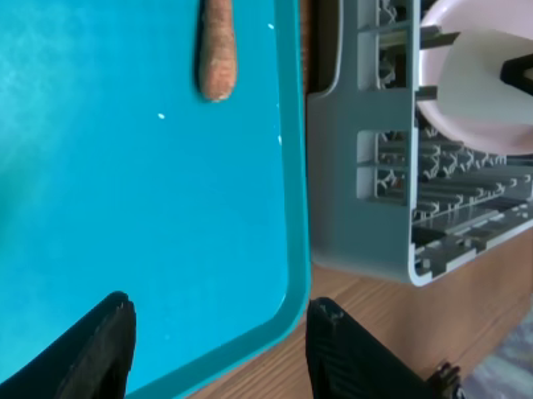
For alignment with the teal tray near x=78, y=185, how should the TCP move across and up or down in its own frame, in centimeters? Left: 9.1 centimetres, down: 6.2 centimetres
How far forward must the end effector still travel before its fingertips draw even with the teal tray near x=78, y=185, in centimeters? Around 16.8 centimetres
